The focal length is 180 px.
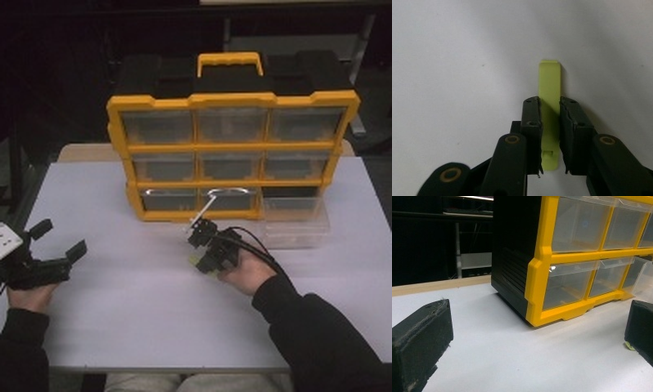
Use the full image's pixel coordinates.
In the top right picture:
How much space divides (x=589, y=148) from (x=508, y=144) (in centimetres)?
3.3

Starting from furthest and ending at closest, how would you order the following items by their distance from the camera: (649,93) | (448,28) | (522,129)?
1. (448,28)
2. (649,93)
3. (522,129)

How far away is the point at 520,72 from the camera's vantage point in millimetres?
119

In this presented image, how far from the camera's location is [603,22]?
0.378 feet

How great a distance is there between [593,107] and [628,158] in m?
0.06

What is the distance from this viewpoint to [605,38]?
114 mm

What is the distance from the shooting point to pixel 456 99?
0.400 ft

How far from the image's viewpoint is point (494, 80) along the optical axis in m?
0.12

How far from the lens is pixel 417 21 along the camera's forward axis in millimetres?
131

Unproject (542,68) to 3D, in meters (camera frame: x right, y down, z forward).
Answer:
(0.010, -0.015, 0.091)

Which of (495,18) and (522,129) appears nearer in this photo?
(522,129)

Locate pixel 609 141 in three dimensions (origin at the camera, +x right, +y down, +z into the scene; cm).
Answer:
(3.3, 1.7, 6.6)

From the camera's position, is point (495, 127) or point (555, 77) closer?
point (555, 77)

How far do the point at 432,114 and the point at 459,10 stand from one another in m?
0.07

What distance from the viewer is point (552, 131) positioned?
9.0 centimetres

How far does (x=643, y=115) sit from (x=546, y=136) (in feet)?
0.22

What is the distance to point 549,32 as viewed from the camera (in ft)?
0.39
